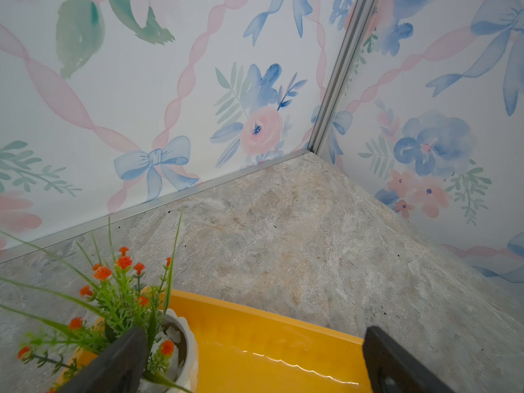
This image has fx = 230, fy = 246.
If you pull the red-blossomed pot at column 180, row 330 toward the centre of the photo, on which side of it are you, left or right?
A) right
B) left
A
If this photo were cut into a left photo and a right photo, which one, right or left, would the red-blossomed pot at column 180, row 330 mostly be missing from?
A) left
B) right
B
